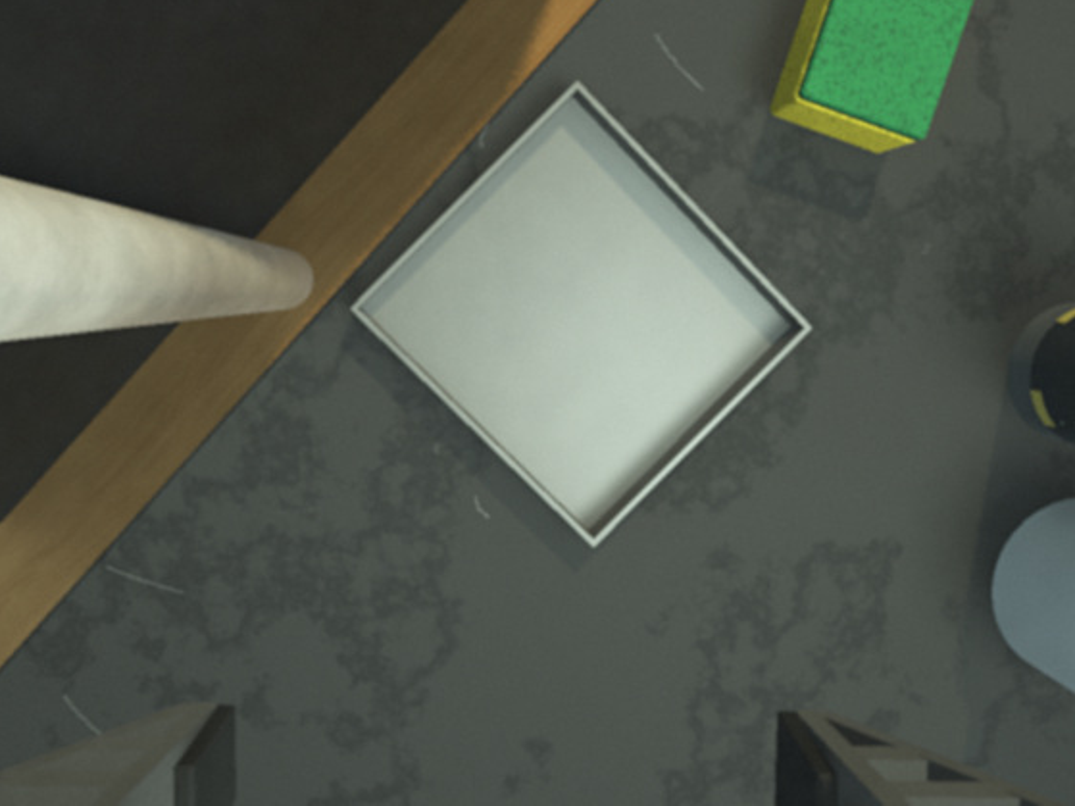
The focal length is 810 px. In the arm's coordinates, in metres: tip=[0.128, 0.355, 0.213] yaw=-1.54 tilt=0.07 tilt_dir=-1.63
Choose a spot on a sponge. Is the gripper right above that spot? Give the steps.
Sponge: at (881, 25)
Going straight down, the gripper lands at: (466, 419)
Gap right in the image ~ 0.167 m
Gap up in the image ~ 0.166 m
Image right, in the arm's axes = (cos(yaw), sin(yaw)) = (cos(-1.54), sin(-1.54)) = (0.031, -1.000)
Image up, in the arm's axes = (-sin(yaw), cos(yaw)) = (1.000, 0.031)
Move = gap right * image right + gap up * image up = 0.167 * (0.031, -1.000) + 0.166 * (1.000, 0.031) = (0.171, -0.162) m
Target = tip + move = (0.128, 0.355) + (0.171, -0.162) = (0.299, 0.193) m
Distance to move = sqrt(0.171**2 + (-0.162)**2) = 0.236 m
Lined up (within 0.02 m)? 0.236 >= 0.02, so no
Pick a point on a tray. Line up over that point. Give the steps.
Tray: at (581, 314)
Going straight down, the gripper lands at: (466, 419)
Gap right in the image ~ 0.051 m
Gap up in the image ~ 0.047 m
Image right, in the arm's axes = (cos(yaw), sin(yaw)) = (cos(-1.54), sin(-1.54)) = (0.031, -1.000)
Image up, in the arm's axes = (-sin(yaw), cos(yaw)) = (1.000, 0.031)
Move = gap right * image right + gap up * image up = 0.051 * (0.031, -1.000) + 0.047 * (1.000, 0.031) = (0.049, -0.050) m
Target = tip + move = (0.128, 0.355) + (0.049, -0.050) = (0.177, 0.305) m
Distance to move = sqrt(0.049**2 + (-0.050)**2) = 0.070 m
Lined up before moving (within 0.02 m)? 0.070 >= 0.02, so no
